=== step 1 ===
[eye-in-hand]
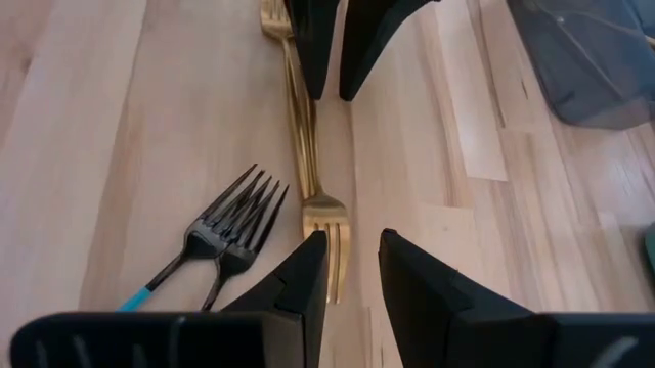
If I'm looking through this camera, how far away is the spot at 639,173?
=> Somewhere near 12.9 in.
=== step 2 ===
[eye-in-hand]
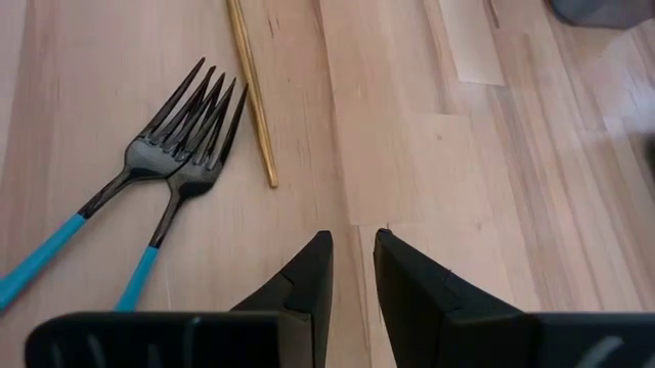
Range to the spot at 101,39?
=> I'd say 5.9 in.
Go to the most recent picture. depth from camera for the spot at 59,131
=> Close to 5.2 in.
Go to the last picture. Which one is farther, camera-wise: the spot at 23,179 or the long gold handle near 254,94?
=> the long gold handle near 254,94
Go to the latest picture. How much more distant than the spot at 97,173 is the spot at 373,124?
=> Around 2.1 in deeper.
